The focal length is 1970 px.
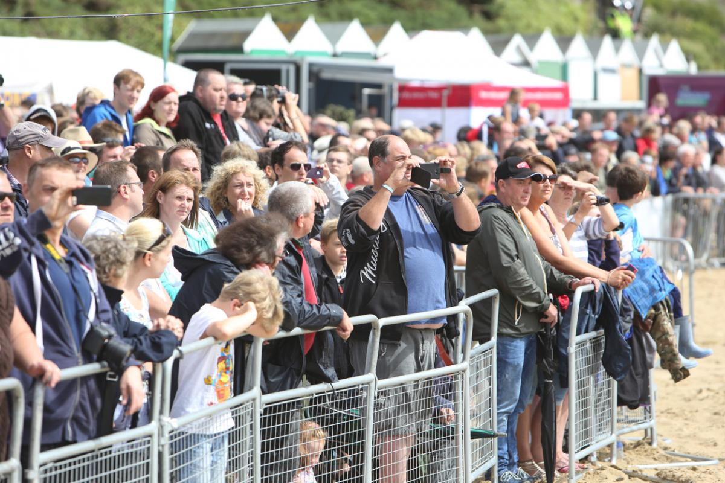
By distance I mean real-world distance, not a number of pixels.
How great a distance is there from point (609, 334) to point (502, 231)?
1615 mm

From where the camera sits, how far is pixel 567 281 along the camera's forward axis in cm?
1213

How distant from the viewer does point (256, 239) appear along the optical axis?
8367 millimetres

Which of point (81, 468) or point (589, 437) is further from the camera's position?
point (589, 437)

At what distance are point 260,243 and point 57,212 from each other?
5.58 ft

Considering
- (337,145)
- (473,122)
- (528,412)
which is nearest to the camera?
(528,412)

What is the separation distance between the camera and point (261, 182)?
1142 centimetres

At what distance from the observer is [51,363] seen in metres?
6.32

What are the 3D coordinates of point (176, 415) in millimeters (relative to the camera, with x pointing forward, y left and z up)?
(7699, 730, -682)

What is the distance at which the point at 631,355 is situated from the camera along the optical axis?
12.8m

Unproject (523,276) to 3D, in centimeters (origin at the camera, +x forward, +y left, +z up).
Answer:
(1115, -91, -20)

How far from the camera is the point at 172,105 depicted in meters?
14.7

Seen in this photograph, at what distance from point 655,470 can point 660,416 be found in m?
2.90

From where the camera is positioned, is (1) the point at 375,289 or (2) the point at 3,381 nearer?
(2) the point at 3,381

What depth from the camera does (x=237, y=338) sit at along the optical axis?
26.6 ft

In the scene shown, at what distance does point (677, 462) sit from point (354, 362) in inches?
177

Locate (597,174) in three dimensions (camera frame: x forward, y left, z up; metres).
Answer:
(14.37, -1.71, 0.49)

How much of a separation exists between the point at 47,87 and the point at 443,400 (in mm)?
13930

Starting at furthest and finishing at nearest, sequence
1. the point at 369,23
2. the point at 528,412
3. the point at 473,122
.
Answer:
the point at 369,23 → the point at 473,122 → the point at 528,412

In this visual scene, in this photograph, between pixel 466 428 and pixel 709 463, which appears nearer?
pixel 466 428

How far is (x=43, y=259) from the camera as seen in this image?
6.70 meters

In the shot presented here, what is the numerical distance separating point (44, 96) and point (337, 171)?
7798 mm

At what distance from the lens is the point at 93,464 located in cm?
677
